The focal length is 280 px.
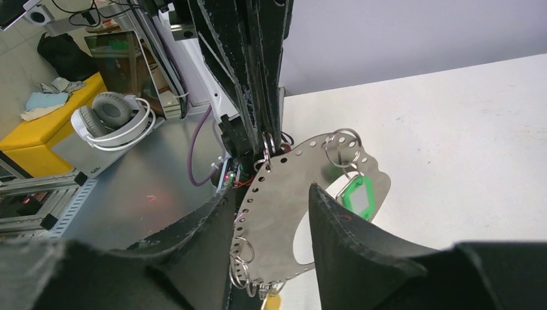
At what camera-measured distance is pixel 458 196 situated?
43.2 cm

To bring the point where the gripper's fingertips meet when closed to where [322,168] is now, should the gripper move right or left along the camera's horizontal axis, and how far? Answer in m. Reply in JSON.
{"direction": "right", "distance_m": 0.029}

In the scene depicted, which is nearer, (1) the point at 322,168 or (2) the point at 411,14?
(1) the point at 322,168

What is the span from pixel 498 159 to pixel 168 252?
22.30 inches

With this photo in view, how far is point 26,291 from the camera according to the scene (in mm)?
30

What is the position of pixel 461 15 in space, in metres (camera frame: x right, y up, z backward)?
(0.440, 0.333, -0.647)

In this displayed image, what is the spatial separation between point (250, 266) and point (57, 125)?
250.3 cm

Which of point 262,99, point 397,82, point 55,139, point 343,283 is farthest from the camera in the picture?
point 55,139

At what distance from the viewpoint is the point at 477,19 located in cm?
65.0

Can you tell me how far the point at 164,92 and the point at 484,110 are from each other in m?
0.786

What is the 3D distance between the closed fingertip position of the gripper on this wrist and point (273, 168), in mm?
12

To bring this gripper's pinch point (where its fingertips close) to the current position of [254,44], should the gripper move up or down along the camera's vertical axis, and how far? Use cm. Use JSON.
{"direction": "up", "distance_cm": 7.1}

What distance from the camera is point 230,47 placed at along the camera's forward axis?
125mm

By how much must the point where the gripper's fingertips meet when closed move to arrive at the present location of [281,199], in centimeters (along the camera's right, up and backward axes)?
(0.6, -0.7, -1.5)

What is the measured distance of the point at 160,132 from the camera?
0.774m

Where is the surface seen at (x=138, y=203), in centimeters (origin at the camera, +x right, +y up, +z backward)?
(-29.0, -9.8, -59.2)

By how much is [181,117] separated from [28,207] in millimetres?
429

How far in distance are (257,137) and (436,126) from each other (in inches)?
20.67

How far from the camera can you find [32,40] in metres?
2.456

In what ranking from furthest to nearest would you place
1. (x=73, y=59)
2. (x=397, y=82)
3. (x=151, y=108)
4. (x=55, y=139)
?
(x=73, y=59) > (x=55, y=139) > (x=151, y=108) > (x=397, y=82)

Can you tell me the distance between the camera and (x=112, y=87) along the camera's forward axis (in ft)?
2.930

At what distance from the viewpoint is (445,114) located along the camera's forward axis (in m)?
0.569

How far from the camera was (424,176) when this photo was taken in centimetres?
47.2

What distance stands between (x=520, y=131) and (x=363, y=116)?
0.911ft

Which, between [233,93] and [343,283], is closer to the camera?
[343,283]

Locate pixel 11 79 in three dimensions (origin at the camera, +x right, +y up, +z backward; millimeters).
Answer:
(-2117, 626, -2231)

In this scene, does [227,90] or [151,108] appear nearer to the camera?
[227,90]
